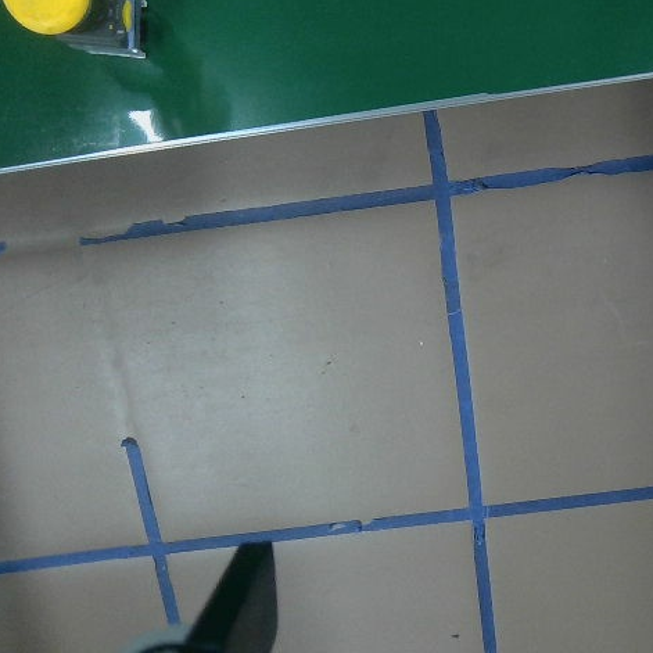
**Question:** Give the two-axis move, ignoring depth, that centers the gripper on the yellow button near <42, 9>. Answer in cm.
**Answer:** Roughly 18.6 cm left and 18.7 cm up.

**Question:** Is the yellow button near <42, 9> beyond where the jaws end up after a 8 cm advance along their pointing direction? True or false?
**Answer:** true

